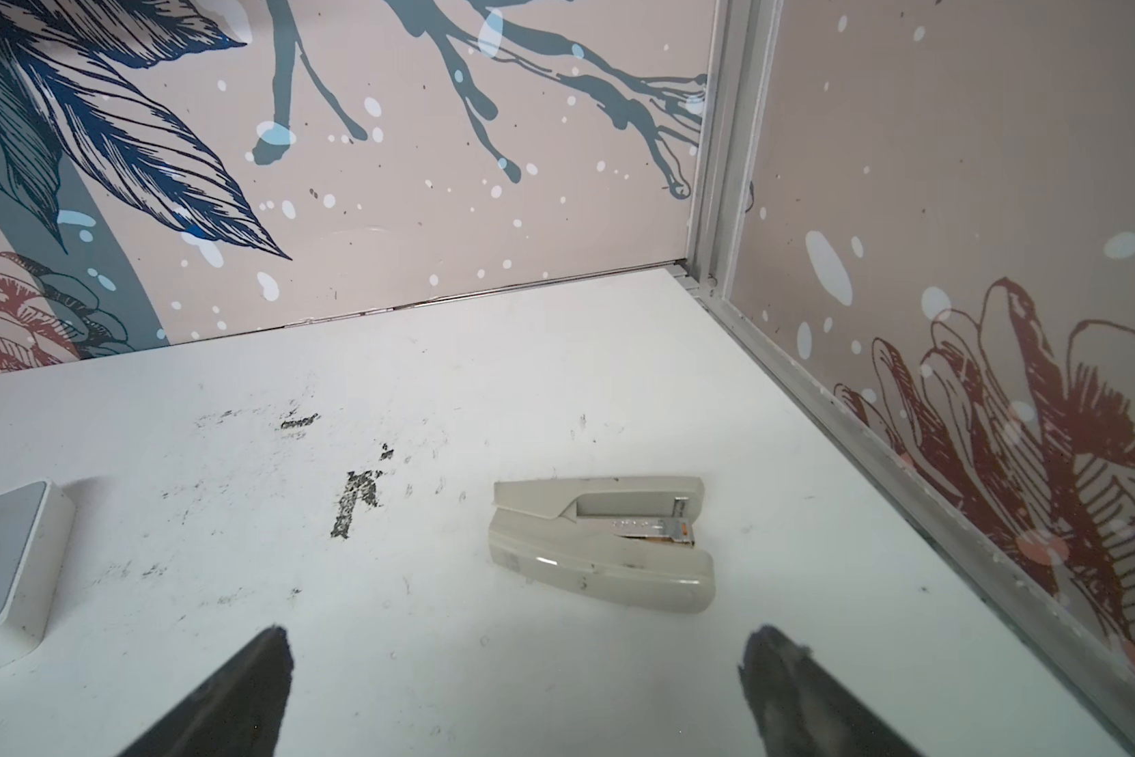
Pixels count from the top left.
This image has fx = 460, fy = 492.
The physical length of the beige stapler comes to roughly 9.2 cm.
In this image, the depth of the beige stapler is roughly 20.5 cm.
